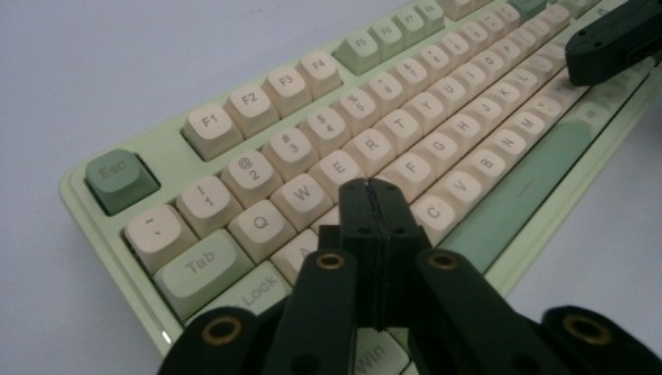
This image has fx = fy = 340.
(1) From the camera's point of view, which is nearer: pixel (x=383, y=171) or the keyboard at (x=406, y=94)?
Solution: pixel (x=383, y=171)
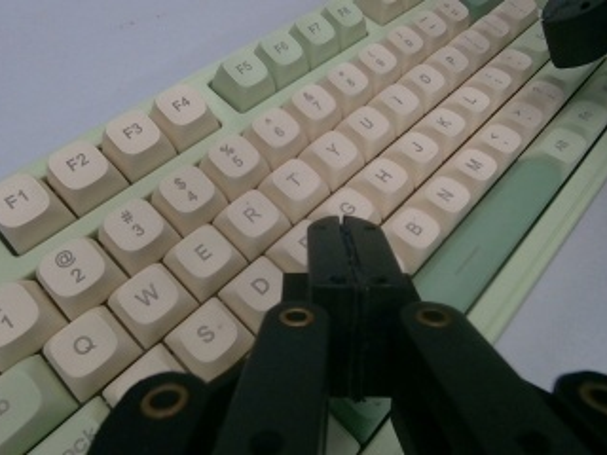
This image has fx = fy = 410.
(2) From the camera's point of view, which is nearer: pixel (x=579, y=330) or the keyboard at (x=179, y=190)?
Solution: keyboard at (x=179, y=190)
